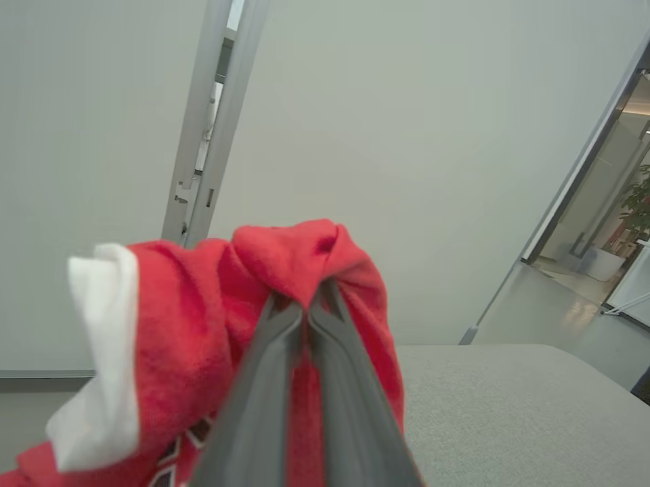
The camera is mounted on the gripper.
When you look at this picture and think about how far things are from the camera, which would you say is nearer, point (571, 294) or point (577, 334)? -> Point (577, 334)
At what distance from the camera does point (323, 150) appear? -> About 63.7 cm
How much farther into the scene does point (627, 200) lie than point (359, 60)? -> About 339.7 cm
